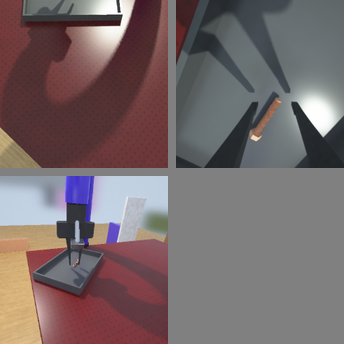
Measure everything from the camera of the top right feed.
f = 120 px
Query: Give me the range from the camera to the bolt @ (271, 111).
(1) 61 mm
(2) 30 mm
(3) 124 mm
Result: 3
Query: How far is the tray @ (268, 66) from me, looking through this camera?
(1) 119 mm
(2) 257 mm
Result: 1
Query: The surface at (260, 18) — depth?
(1) 195 mm
(2) 108 mm
Result: 2
Query: Determine whether the surface at (297, 23) or the surface at (339, 143) is closer to the camera.
(1) the surface at (339, 143)
(2) the surface at (297, 23)
Result: 2
Query: Guess how far the surface at (234, 103) is from the lens.
(1) 493 mm
(2) 72 mm
(3) 260 mm
(4) 137 mm
Result: 4
Query: How much distance separates the camera from the surface at (253, 91)?
(1) 249 mm
(2) 68 mm
(3) 130 mm
Result: 3
